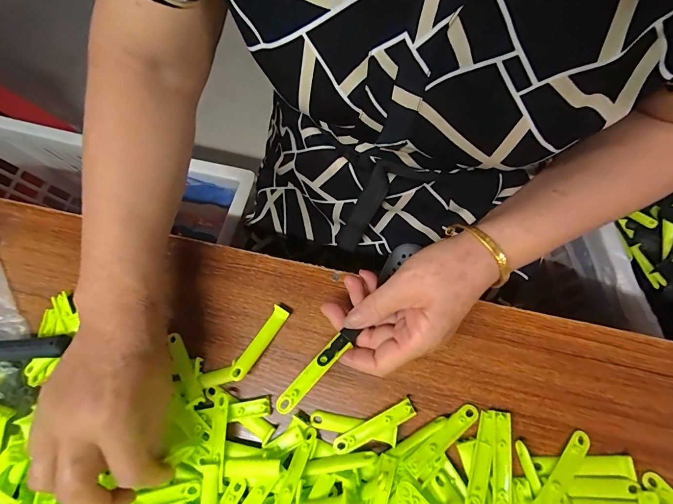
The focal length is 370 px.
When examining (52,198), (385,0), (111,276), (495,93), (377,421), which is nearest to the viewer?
(385,0)

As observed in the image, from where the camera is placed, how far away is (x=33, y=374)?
346mm

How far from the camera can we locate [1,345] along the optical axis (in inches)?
13.32

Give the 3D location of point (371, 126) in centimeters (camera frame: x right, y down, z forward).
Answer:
(2.6, -9.5, 27.8)

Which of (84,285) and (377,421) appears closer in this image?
(84,285)

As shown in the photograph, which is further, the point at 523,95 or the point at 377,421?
the point at 377,421

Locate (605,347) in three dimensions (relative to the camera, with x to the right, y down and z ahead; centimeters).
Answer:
(23.7, 8.4, 32.2)

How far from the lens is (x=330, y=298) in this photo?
0.36 m

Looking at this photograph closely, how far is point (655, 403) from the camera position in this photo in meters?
0.31

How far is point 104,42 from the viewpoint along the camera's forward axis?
0.29m

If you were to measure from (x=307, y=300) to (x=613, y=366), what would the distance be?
0.909 ft

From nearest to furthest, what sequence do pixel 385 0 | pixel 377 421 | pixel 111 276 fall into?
pixel 385 0, pixel 111 276, pixel 377 421

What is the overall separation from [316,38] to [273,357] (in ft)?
0.88

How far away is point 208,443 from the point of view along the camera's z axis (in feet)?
1.05

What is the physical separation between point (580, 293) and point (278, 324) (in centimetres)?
53.1

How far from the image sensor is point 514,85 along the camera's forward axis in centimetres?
21.8

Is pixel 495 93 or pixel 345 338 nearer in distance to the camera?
pixel 495 93

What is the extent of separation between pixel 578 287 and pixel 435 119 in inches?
20.55

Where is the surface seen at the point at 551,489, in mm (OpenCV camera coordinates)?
(167, 184, 284)

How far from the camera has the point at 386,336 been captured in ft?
0.98

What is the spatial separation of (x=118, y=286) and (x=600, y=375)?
40.6 cm

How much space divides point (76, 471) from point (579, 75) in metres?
0.39

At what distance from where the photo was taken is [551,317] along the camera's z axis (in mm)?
332
